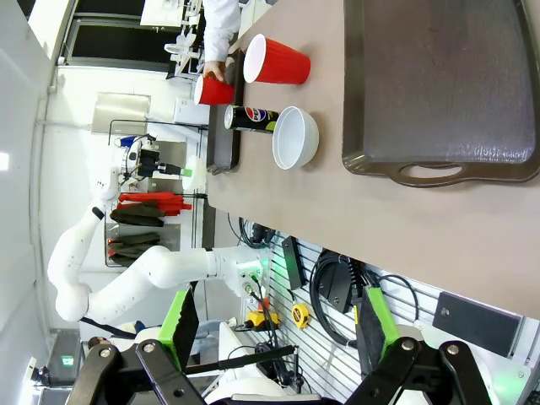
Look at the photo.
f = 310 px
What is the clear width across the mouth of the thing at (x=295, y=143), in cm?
11.0 cm.

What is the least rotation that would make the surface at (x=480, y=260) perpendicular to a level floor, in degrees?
90 degrees.

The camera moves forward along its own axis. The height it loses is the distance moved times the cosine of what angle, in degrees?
63 degrees.

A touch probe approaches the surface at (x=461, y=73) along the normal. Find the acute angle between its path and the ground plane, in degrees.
90 degrees.

